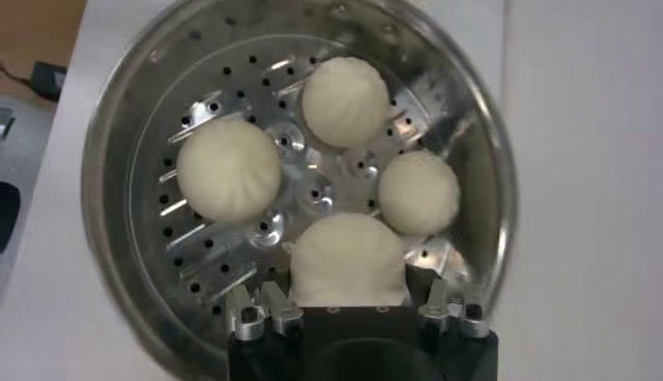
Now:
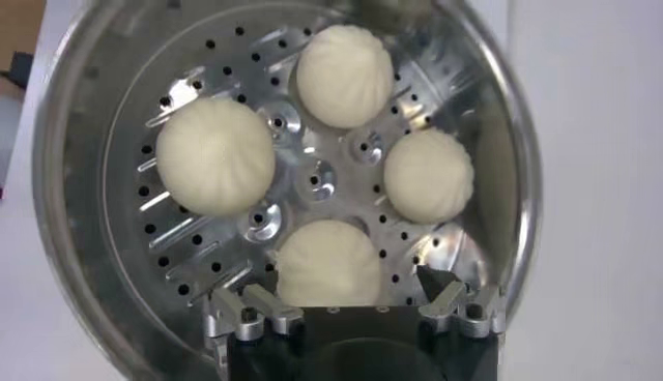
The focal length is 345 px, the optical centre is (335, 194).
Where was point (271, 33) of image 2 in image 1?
[281, 62]
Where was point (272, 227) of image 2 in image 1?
[276, 234]
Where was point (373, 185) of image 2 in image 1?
[368, 200]
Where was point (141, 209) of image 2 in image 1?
[161, 215]
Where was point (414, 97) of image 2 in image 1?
[409, 121]
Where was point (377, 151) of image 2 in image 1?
[372, 169]
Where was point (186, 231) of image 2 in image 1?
[199, 235]
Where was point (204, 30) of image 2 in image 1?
[222, 58]
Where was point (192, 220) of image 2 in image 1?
[204, 225]
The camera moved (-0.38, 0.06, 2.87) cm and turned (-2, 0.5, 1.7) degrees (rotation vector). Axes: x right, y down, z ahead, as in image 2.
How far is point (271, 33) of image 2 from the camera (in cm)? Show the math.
In image 1: (281, 62)
Lens distortion: small
With the camera's turn undone = (281, 62) rotated by (2, -0.5, -1.7) degrees = (273, 50)
Shift in y = 50 − 33 = 17 px
Pixels from centre = 50 − 194 = -144 px
Depth = (focal length × move down − pixels from centre × move ahead) ÷ shift = (345 × 0.06 − (-144) × 2.87) ÷ 17 = (20.7 − (-413.28)) ÷ 17 = 433.98 ÷ 17 = 25.5 cm
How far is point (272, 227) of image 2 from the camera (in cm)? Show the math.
In image 1: (276, 234)
Lens distortion: small
With the camera's turn undone = (276, 234) rotated by (2, -0.5, -1.7) degrees = (274, 224)
Shift in y = 224 − 227 = -3 px, too small to triangulate
Depth ≈ 24.5 cm
